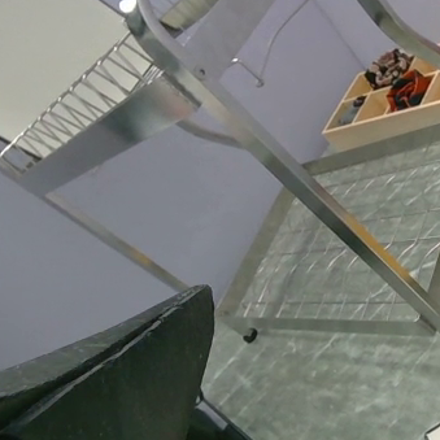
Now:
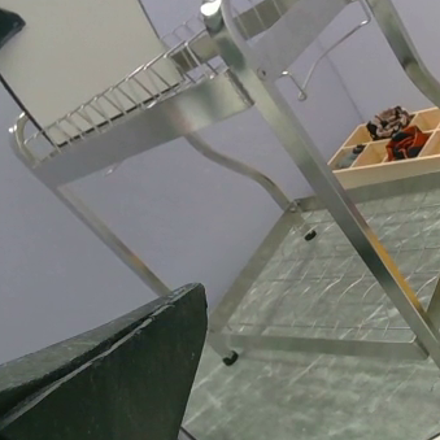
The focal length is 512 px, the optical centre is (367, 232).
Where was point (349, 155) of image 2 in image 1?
[350, 108]
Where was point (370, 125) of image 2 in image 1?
[369, 73]
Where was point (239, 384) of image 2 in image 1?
[265, 362]
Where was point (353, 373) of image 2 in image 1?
[375, 345]
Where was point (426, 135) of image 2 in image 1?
[427, 79]
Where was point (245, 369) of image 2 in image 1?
[269, 346]
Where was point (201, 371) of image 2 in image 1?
[225, 354]
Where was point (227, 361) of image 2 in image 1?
[248, 339]
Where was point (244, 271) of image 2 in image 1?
[256, 247]
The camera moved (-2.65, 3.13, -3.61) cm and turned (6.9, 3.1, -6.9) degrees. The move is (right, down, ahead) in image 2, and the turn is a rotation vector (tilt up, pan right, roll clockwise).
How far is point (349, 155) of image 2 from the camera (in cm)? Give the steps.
Match in image 1: (350, 108)
Lens distortion: small
With the camera's turn undone = (350, 108) rotated by (-6.9, -3.1, 6.9) degrees = (334, 169)
Disparity in x = 334 − 349 = -15 px
Pixels from centre = 334 − 367 = -33 px
Depth = (focal length × move right − pixels from centre × move ahead) / disparity = (512 × (-2.65) − (-33) × (-3.61)) / (-15) = (-1356.8 − 119.13) / (-15) = -1475.93 / (-15) = 98.4 cm
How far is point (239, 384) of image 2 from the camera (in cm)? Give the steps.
Match in image 1: (265, 362)
Lens distortion: small
With the camera's turn undone = (265, 362) rotated by (-6.9, -3.1, 6.9) degrees = (212, 416)
Disparity in y = 416 − 384 = 32 px
Pixels from centre = 416 − 232 = 184 px
Depth = (focal length × move down − pixels from centre × move ahead) / disparity = (512 × 3.13 − 184 × (-3.61)) / 32 = (1602.56 − (-664.24)) / 32 = 2266.8 / 32 = 70.8 cm
